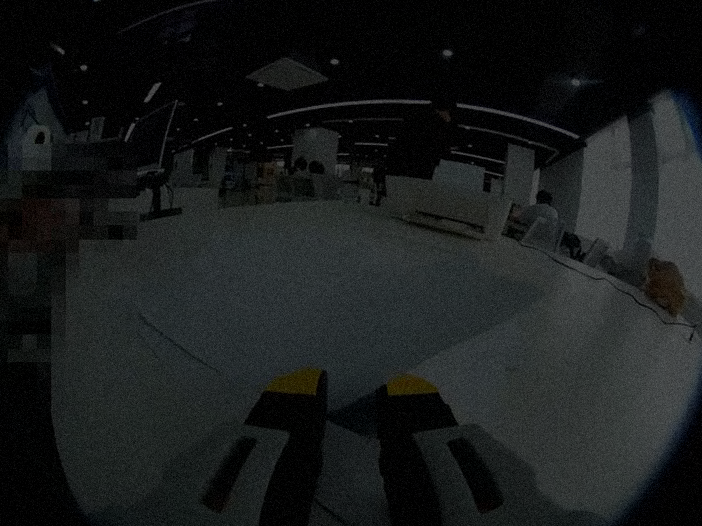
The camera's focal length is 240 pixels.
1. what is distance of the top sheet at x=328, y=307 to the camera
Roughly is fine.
0.2 m
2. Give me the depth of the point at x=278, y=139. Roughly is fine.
5.0 m
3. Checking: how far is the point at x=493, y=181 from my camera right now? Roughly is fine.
4.9 m
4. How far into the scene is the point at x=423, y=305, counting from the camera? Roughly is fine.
0.2 m
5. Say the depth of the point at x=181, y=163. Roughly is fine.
2.6 m
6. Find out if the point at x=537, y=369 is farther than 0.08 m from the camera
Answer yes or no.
Yes
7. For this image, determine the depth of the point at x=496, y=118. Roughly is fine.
3.4 m
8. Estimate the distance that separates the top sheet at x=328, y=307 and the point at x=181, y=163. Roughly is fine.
3.8 m
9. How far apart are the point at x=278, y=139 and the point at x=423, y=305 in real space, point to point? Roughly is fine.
6.0 m
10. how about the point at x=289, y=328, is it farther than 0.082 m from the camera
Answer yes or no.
Yes
